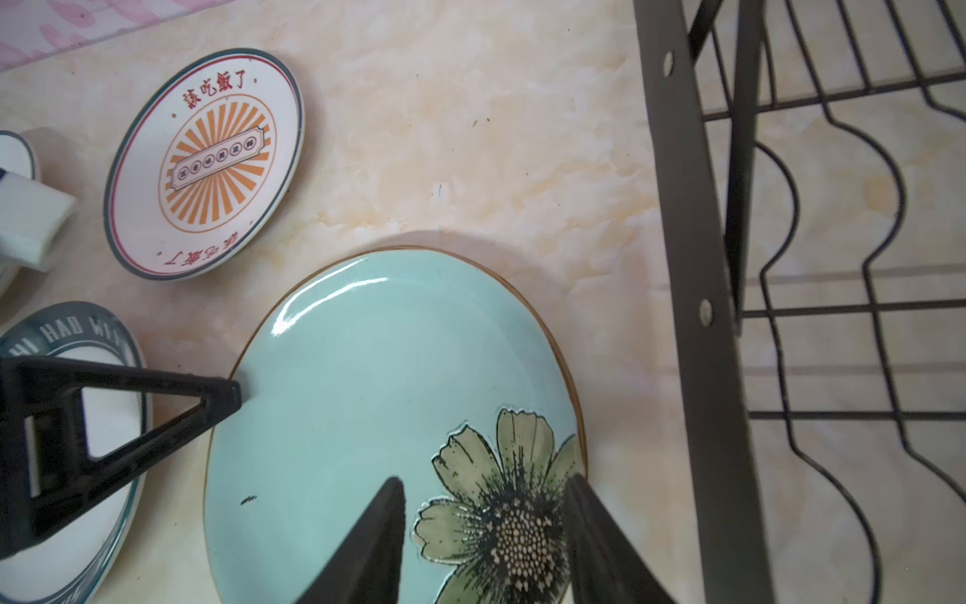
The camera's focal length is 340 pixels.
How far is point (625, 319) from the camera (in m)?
0.171
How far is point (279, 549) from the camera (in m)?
0.177
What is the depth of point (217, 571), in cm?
17.0
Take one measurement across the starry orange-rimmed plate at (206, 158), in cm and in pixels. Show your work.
True span ≈ 17.9 cm
Edges: (132, 272), (275, 58)
Apparent span = √((275 − 132)² + (272 − 58)²) = 257 px
